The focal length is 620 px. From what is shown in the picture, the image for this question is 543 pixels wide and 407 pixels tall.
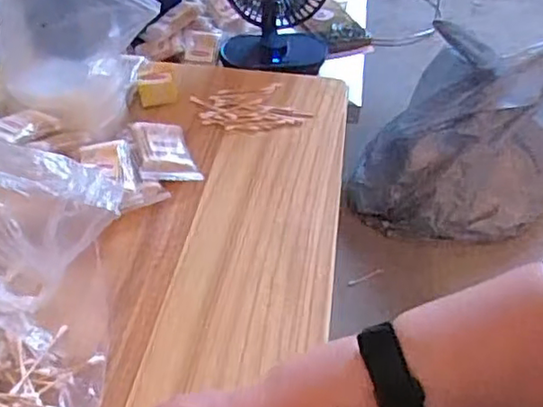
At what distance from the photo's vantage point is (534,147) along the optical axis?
1.256 m

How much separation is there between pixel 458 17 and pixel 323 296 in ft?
5.119

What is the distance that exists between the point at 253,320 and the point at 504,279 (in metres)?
0.223

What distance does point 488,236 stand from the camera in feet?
4.057

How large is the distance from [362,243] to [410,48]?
0.706 m

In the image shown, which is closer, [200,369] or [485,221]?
[200,369]

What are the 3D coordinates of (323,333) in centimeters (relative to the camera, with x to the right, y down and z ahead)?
(4.1, 10.6, 54.3)

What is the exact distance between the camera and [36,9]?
65.0cm

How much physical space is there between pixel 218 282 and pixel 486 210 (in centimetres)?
80.3

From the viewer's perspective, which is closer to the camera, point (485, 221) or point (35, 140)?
point (35, 140)

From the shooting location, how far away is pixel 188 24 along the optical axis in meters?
0.877

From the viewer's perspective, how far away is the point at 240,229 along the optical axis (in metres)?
0.626

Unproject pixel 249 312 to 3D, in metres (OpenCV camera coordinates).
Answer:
(-0.021, 0.092, 0.556)

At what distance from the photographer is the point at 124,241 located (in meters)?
0.591

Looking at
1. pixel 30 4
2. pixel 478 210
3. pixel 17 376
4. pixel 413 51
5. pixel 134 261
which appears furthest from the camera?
pixel 413 51

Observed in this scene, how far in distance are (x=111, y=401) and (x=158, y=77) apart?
15.31 inches

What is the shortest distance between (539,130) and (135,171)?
926 millimetres

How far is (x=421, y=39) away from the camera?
175.1cm

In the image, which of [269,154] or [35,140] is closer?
[35,140]

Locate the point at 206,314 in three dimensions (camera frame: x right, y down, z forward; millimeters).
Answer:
(-57, 92, 548)

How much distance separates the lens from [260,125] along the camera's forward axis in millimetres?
723

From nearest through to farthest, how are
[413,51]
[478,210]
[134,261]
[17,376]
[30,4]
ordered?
[17,376] → [134,261] → [30,4] → [478,210] → [413,51]

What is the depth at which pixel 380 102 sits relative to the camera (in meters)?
1.572
